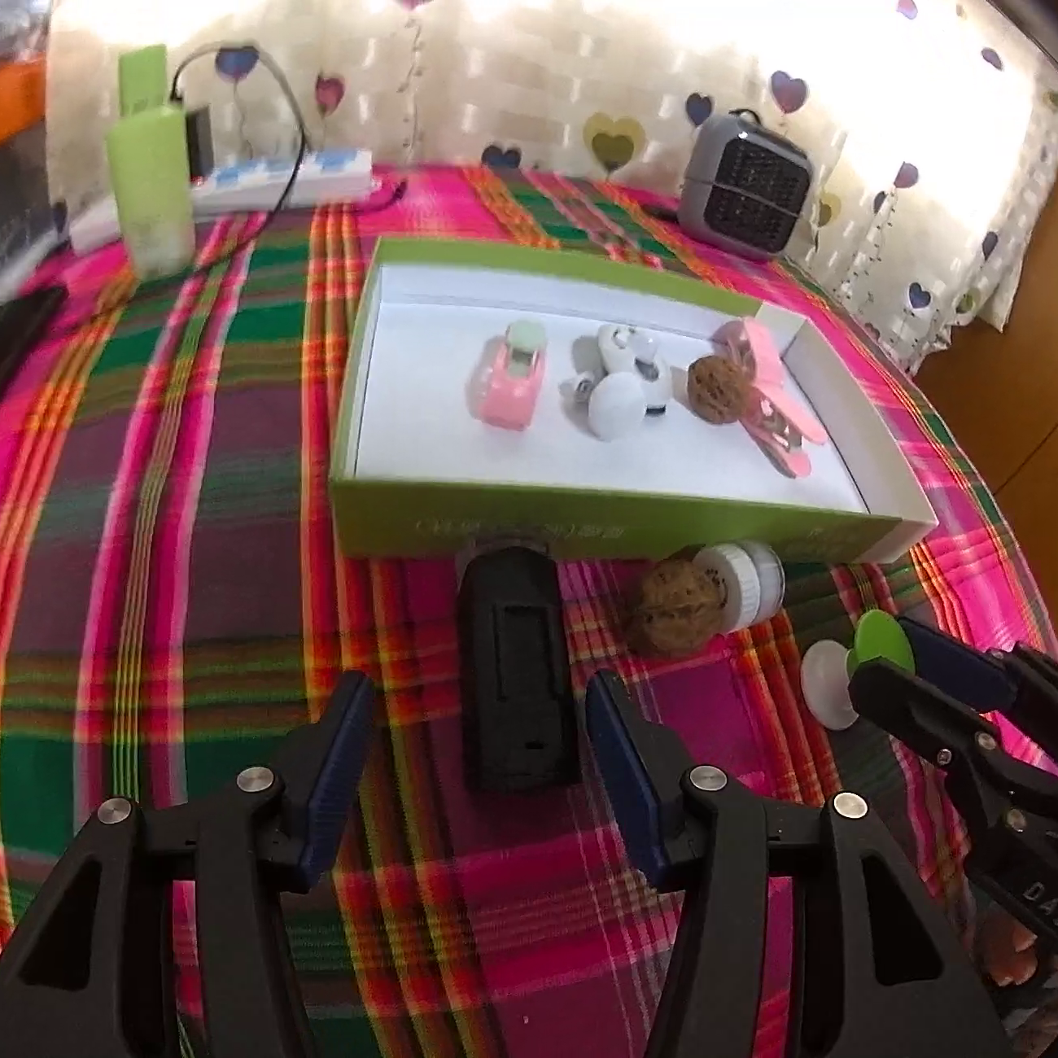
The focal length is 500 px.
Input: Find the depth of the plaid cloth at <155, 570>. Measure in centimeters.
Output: Depth: 13.3 cm.
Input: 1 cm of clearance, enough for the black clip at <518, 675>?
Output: no
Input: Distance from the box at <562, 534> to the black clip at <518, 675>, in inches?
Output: About 1.7 in, straight-line.
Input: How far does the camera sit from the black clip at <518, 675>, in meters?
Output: Depth: 0.115 m.
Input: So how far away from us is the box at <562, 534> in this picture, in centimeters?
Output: Close to 13.9 cm.
